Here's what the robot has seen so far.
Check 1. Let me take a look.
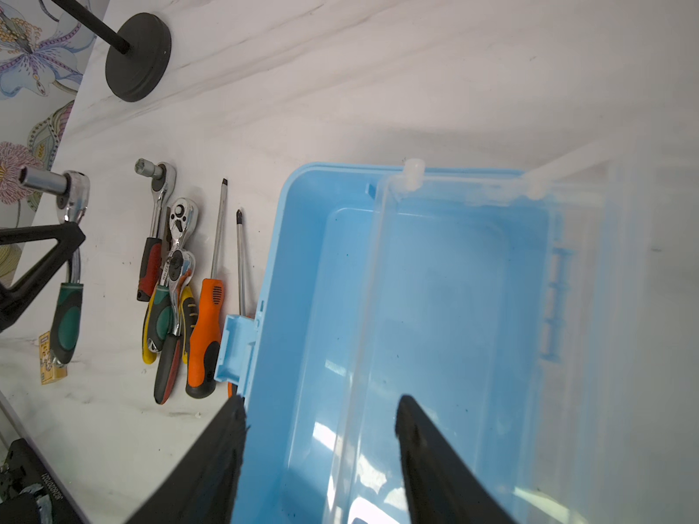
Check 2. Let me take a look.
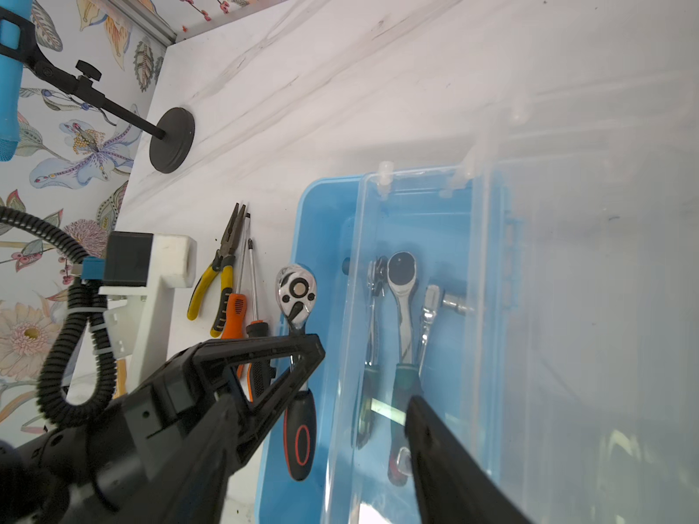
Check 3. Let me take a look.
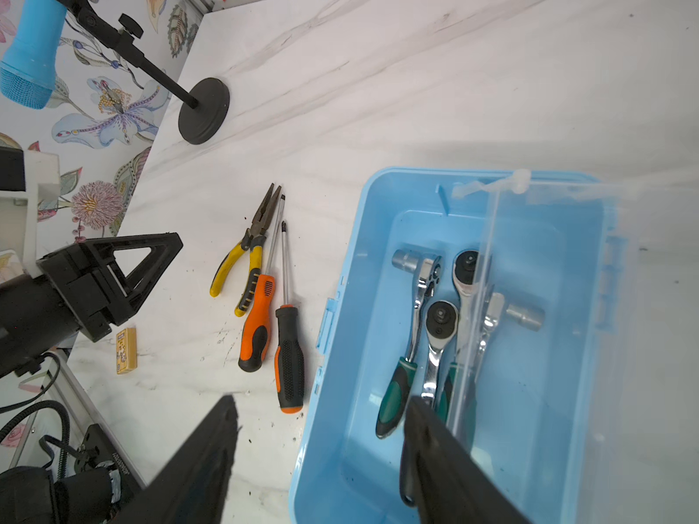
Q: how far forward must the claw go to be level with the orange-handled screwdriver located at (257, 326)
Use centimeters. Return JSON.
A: {"estimate_cm": 19.5}
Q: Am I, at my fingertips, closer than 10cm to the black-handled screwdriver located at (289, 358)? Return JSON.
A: {"estimate": false}
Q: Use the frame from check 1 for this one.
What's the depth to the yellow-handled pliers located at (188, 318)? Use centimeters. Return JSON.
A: {"estimate_cm": 29.4}
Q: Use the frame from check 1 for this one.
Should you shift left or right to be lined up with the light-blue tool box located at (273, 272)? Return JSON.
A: {"estimate": "left"}
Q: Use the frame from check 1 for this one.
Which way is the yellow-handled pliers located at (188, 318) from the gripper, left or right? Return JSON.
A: {"estimate": "left"}
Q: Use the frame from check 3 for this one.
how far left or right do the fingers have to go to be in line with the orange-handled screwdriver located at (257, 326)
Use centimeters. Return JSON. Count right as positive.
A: {"right_cm": -6.4}
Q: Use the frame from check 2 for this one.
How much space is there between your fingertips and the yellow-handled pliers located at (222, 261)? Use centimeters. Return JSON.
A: {"estimate_cm": 31.6}
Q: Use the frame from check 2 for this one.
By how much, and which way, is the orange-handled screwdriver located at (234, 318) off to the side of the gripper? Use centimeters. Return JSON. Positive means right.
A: {"right_cm": -9.6}
